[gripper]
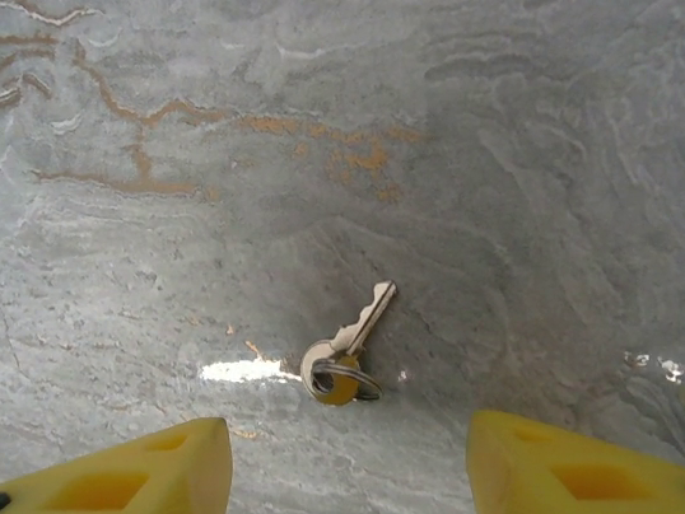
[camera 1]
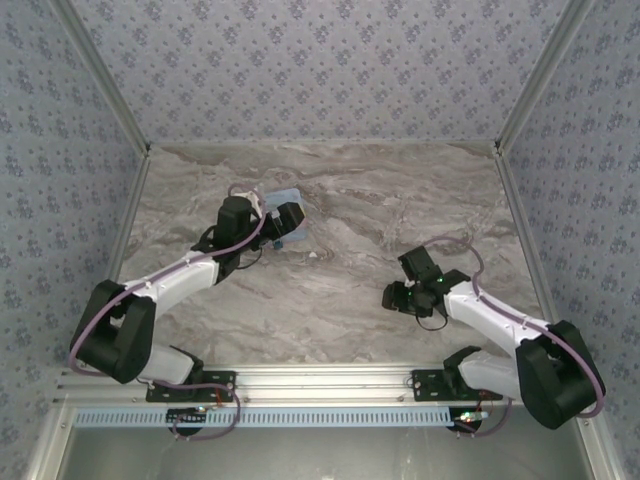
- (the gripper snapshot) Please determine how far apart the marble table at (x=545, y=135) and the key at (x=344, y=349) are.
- Close to 5.6 cm.
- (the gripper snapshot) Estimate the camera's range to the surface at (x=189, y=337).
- 11.6 cm.
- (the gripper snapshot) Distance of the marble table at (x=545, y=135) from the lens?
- That's 8.4 cm.
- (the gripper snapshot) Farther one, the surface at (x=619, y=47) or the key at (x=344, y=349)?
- The key at (x=344, y=349) is further.
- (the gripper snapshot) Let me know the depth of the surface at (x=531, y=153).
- Approximately 8.6 cm.
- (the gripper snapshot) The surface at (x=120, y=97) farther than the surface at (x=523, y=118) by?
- Just about 2.1 cm.
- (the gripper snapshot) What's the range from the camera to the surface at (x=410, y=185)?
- The camera is 9.3 cm from the surface at (x=410, y=185).
